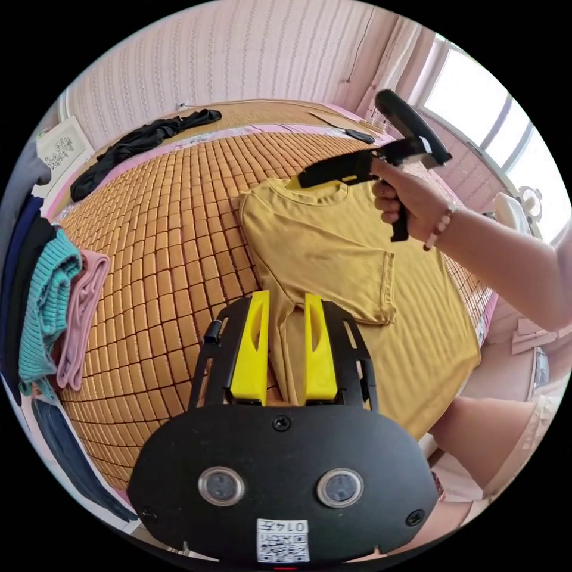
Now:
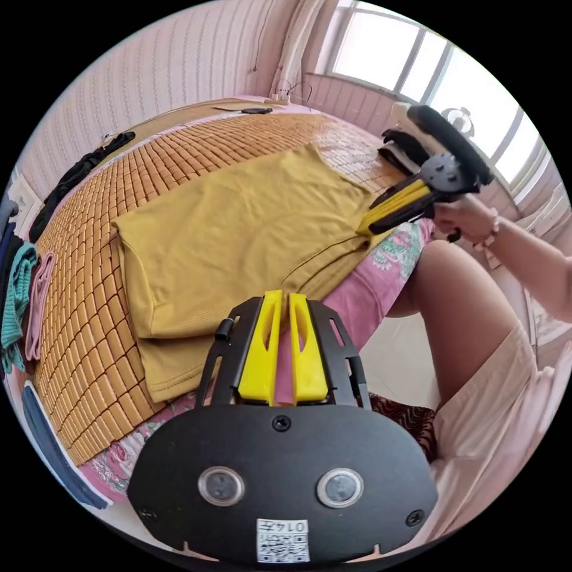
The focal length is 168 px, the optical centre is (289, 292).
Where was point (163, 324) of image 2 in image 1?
hidden
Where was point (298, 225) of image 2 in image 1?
[426, 349]
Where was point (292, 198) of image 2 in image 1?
[424, 313]
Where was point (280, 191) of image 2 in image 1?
[418, 301]
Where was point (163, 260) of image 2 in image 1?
hidden
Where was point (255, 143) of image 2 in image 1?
hidden
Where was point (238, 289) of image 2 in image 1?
[383, 408]
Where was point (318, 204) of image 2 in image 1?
[438, 323]
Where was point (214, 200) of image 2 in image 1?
[369, 298]
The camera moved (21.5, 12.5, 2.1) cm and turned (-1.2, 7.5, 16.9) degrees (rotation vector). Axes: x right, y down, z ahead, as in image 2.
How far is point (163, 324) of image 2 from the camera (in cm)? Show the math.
Match in image 1: hidden, so can't triangulate
Estimated depth ≈ 15.6 cm
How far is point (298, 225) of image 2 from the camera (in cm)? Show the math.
Match in image 1: (426, 349)
Lens distortion: too large to triangulate
Estimated depth ≈ 24.0 cm
